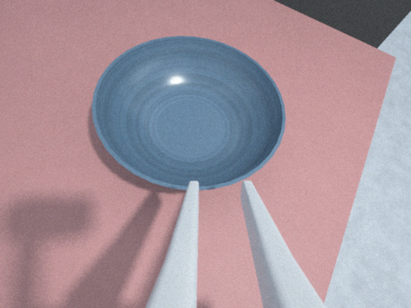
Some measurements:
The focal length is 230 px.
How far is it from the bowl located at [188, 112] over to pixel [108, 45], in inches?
6 in
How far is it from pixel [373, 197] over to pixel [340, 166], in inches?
37 in
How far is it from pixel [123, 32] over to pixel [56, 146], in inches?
7 in
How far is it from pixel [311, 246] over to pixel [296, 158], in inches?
4 in
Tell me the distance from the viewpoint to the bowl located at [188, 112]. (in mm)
265 mm
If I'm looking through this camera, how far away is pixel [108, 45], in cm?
30 cm
